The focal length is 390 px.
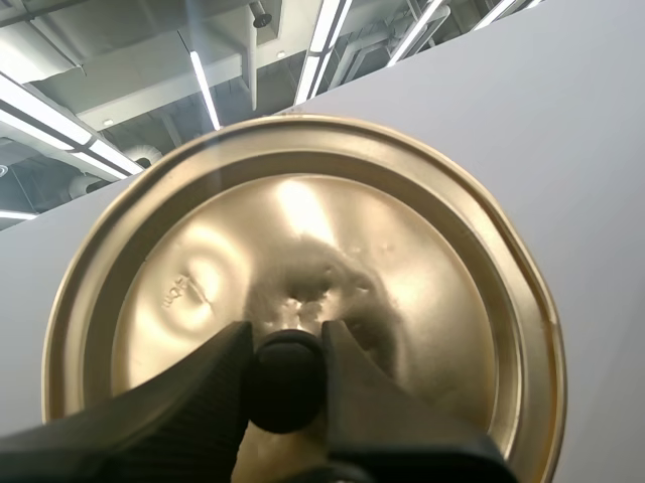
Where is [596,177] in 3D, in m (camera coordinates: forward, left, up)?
(0.449, -0.308, 0.071)

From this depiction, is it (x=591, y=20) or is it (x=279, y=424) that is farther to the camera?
(x=591, y=20)

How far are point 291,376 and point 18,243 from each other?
358 mm

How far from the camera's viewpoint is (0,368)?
33.0cm

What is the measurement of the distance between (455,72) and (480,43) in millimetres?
49

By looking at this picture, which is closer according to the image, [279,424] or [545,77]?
[279,424]

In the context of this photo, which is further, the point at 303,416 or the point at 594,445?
the point at 594,445

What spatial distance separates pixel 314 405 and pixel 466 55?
43.8 cm

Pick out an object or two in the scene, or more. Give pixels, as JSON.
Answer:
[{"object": "golden lid", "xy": [423, 301]}]

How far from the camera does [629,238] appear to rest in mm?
438

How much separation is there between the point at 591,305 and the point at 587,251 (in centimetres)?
6.1

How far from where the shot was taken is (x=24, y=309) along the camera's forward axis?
341mm

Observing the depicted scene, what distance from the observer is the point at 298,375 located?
11.7cm

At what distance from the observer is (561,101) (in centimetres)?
44.3

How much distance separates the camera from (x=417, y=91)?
0.425 metres

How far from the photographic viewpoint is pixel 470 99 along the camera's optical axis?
16.94 inches

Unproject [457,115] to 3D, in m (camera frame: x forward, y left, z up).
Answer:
(0.427, -0.140, 0.136)

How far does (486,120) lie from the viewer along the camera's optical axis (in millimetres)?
431
